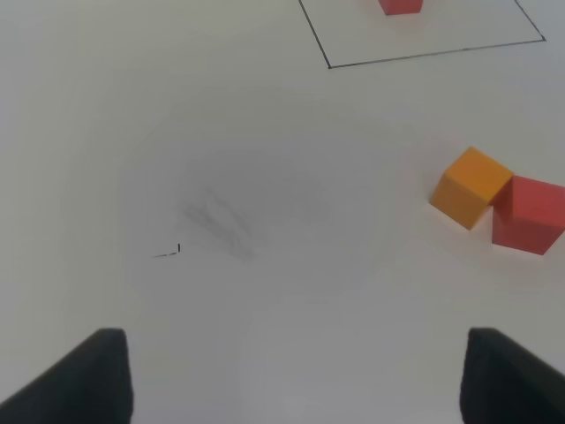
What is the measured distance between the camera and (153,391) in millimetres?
332

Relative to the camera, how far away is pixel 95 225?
1.298 ft

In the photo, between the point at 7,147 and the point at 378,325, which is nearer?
the point at 378,325

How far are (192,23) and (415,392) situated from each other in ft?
1.295

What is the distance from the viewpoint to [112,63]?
0.492 meters

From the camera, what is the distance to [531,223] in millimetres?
376

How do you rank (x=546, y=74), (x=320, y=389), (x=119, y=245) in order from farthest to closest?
(x=546, y=74), (x=119, y=245), (x=320, y=389)

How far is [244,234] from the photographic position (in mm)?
398

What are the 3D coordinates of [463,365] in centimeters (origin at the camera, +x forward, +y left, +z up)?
(35.2, -11.5, -9.8)

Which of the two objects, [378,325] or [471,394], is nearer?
[471,394]

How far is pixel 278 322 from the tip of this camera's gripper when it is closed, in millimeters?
242

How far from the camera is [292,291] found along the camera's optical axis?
0.375 meters

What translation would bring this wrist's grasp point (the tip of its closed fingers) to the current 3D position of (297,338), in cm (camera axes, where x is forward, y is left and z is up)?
(23.2, -0.4, -5.2)

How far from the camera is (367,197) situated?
423mm

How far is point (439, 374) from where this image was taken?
34.8 cm

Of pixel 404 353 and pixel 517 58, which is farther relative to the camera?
pixel 517 58

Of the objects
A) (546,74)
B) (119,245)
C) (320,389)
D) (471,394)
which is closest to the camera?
(471,394)

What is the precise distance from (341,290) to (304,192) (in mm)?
88

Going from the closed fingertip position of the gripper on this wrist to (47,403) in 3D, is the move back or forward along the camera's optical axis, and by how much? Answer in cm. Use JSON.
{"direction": "back", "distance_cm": 3.6}

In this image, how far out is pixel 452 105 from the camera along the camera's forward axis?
1.591 ft

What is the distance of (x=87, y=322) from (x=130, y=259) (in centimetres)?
5.2

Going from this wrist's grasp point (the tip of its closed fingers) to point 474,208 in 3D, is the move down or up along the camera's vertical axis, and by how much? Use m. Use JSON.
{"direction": "up", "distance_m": 0.035}

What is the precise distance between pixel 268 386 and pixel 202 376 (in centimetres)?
4.2

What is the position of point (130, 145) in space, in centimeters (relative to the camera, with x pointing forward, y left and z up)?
(43.9, 12.8, 5.7)

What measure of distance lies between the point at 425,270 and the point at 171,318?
0.597ft

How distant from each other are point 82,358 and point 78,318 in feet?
0.902

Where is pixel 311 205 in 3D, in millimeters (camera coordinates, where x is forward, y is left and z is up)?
(416, -19, 8)
